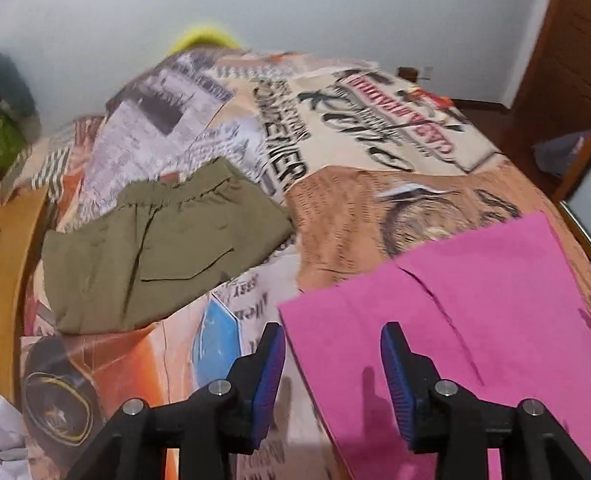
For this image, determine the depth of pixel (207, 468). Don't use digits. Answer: Five centimetres
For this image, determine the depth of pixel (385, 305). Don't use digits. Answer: Nineteen centimetres
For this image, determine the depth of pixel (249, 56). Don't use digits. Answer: Fifty-six centimetres
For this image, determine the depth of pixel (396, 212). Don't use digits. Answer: Thirty centimetres
